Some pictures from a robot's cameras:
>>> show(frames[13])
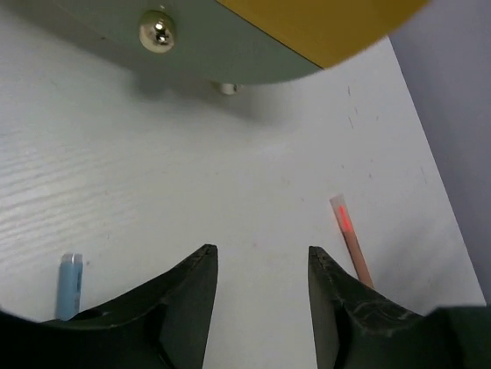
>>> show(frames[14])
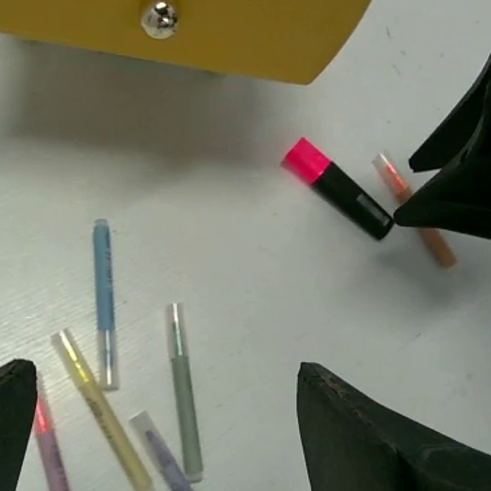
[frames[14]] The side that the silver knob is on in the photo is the left.
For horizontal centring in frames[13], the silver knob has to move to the right.
